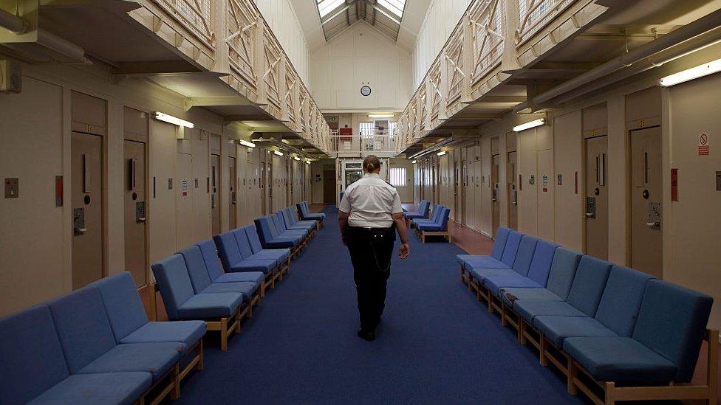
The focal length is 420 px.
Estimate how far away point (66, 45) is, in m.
2.951
